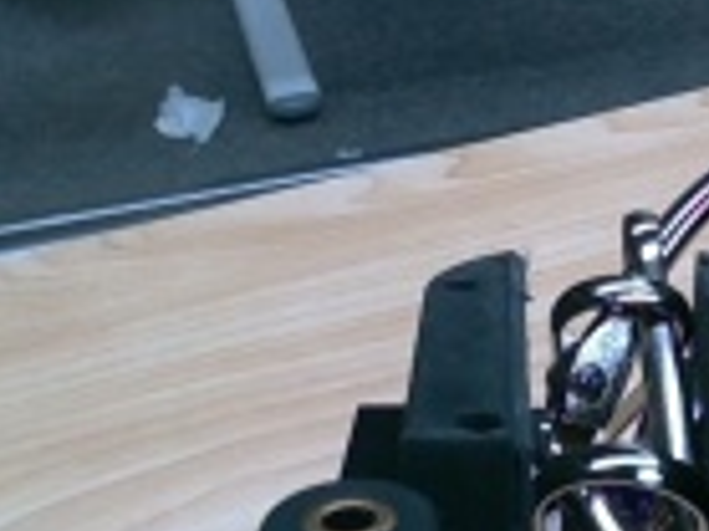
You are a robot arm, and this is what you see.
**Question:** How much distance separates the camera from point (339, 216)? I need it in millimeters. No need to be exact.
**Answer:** 425

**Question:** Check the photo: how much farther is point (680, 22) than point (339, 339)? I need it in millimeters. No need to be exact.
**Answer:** 1223

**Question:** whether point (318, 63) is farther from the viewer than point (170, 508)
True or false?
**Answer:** True

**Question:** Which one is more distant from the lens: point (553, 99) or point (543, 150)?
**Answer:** point (553, 99)

